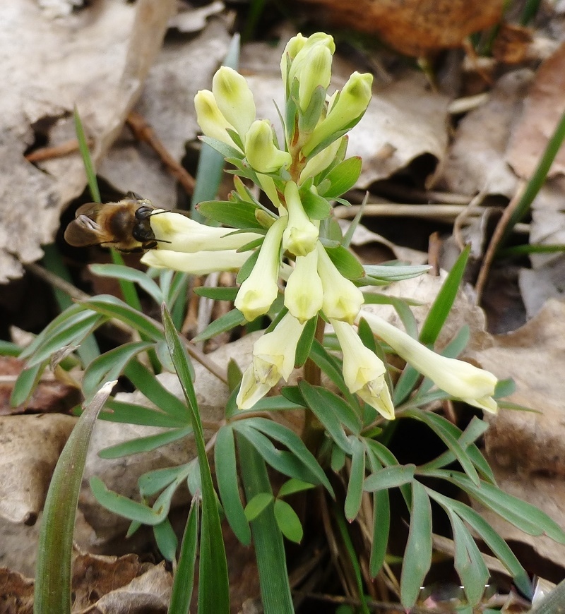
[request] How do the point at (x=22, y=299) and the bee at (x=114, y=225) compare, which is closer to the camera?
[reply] It's the bee at (x=114, y=225).
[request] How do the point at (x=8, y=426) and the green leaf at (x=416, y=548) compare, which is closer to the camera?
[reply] It's the green leaf at (x=416, y=548).
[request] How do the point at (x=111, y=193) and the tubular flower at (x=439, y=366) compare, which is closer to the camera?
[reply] It's the tubular flower at (x=439, y=366).
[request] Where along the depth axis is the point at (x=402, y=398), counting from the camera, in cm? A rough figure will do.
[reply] Roughly 13 centimeters from the viewpoint.
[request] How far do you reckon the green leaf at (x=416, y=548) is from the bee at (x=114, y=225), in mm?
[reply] Estimated: 70 millimeters.
